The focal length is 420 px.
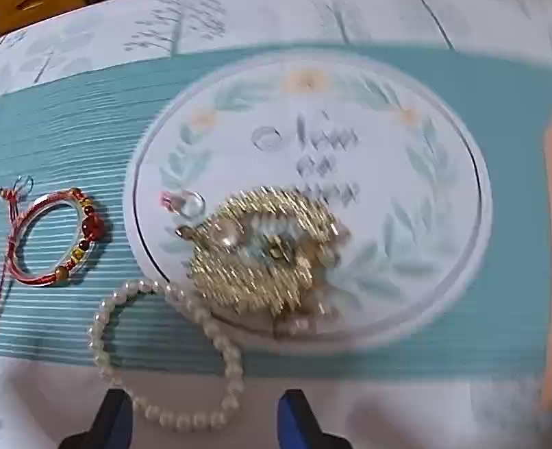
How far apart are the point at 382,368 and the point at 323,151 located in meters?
0.121

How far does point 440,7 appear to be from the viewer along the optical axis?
1.027ft

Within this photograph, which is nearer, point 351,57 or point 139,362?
point 139,362

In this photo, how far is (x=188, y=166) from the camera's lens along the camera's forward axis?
23.5 centimetres

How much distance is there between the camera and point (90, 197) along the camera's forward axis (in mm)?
221

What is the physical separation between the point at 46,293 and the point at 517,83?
0.339 metres

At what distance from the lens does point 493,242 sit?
0.196 metres

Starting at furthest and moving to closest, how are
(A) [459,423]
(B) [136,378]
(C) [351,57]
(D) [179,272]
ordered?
(C) [351,57] → (D) [179,272] → (B) [136,378] → (A) [459,423]

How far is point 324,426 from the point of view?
0.517 feet

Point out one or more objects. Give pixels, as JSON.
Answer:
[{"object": "red cord bracelet", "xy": [53, 244]}, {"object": "white pearl bracelet", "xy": [176, 360]}]

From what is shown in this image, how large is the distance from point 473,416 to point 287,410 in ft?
0.329

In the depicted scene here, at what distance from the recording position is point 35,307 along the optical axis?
0.644ft

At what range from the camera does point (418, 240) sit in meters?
0.199

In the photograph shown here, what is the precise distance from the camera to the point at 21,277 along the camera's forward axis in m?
0.203

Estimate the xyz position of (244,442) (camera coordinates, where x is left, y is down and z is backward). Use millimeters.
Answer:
(11, 89, -156)

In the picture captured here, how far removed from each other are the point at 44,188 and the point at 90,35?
0.604 ft

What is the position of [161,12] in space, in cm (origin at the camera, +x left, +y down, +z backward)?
(9.5, -19.8, -34.0)

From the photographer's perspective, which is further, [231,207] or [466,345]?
[231,207]
